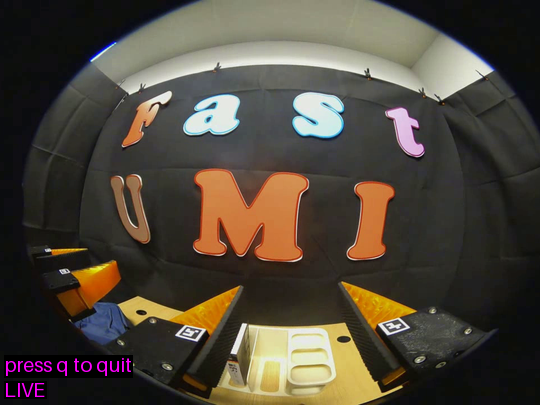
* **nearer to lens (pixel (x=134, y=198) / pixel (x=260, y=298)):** pixel (x=134, y=198)
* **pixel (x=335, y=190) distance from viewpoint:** 545mm
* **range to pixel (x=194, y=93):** 618mm
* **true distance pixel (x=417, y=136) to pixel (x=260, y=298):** 1030mm
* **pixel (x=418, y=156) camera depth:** 551mm
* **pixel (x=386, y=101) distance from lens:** 611mm
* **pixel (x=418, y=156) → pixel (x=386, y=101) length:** 352mm
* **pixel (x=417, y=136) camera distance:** 570mm
